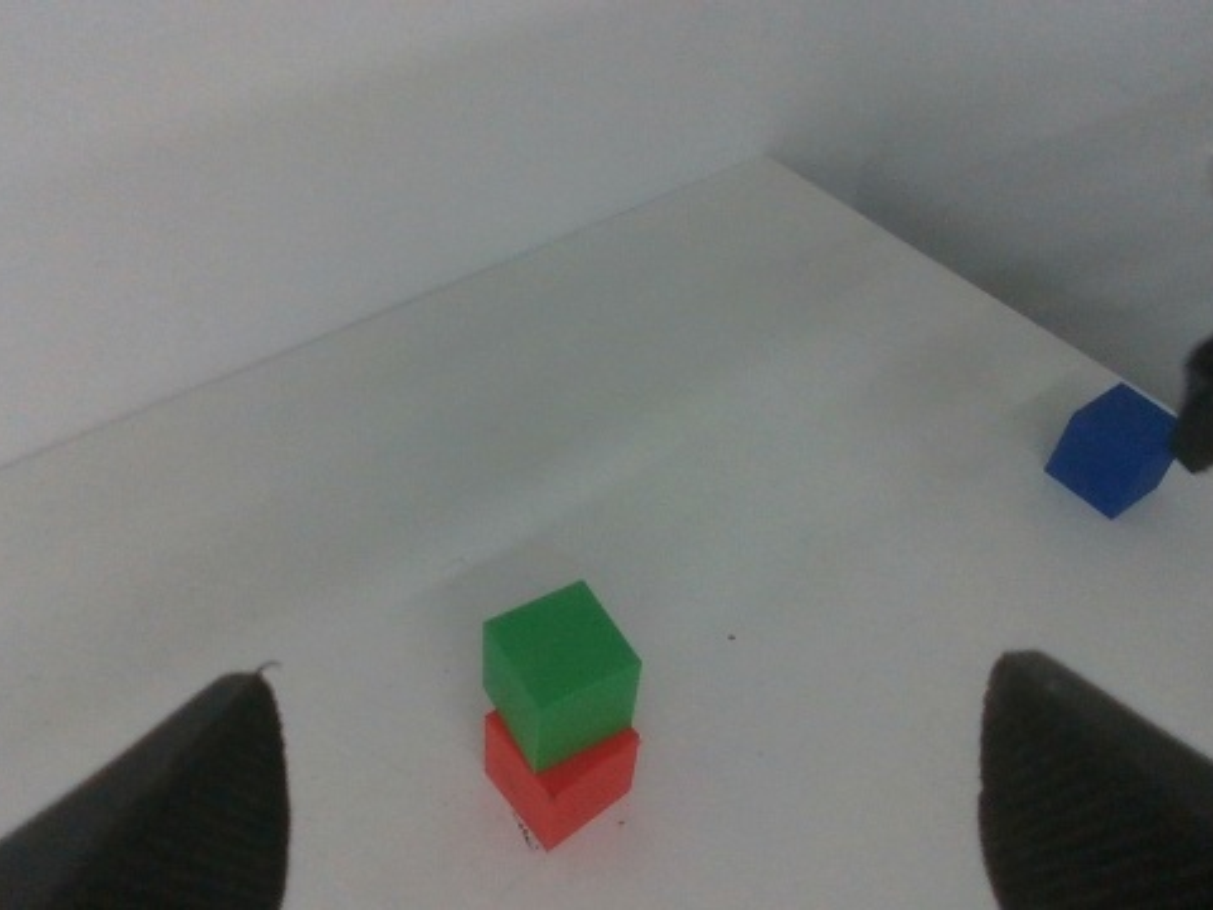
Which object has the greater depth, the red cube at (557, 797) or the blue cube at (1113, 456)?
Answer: the blue cube
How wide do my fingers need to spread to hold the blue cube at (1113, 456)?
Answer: 59 millimetres
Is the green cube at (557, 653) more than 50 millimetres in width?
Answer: yes
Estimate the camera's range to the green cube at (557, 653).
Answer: 476 millimetres
